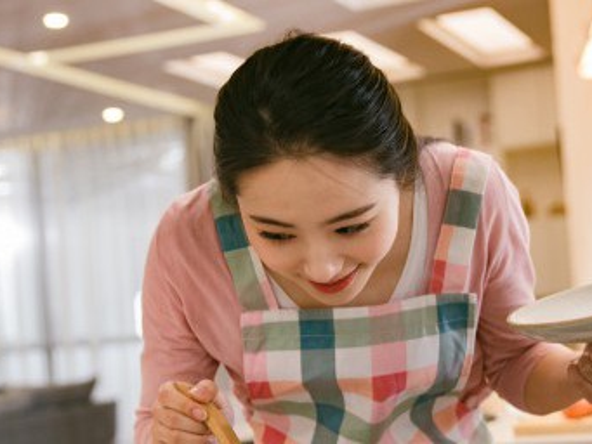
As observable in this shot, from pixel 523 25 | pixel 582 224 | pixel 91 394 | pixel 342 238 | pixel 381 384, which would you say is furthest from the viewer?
pixel 91 394

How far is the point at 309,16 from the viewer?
5556 mm

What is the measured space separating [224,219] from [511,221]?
0.30 metres

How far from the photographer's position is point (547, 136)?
686cm

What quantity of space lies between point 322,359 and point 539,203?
580 cm

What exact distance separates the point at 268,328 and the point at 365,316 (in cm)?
10

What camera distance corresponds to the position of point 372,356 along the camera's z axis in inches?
49.2

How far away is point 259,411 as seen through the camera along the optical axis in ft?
4.34

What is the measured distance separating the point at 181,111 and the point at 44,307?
1569 millimetres

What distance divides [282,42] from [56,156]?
7160 millimetres

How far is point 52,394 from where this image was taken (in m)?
7.05

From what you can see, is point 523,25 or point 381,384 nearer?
point 381,384

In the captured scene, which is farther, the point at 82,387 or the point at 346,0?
the point at 82,387

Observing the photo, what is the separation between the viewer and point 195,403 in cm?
105

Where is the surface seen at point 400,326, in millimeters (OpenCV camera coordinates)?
(109, 110, 1250)

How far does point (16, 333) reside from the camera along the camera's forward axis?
7.79 m

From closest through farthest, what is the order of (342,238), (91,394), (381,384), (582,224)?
(342,238), (381,384), (582,224), (91,394)

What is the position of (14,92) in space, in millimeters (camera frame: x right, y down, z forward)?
(-1549, -714, 6754)

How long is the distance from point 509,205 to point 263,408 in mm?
347

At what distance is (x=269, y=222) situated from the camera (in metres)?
1.05

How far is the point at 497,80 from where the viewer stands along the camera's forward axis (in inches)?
280

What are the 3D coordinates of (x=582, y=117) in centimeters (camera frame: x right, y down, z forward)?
(116, -43, 482)
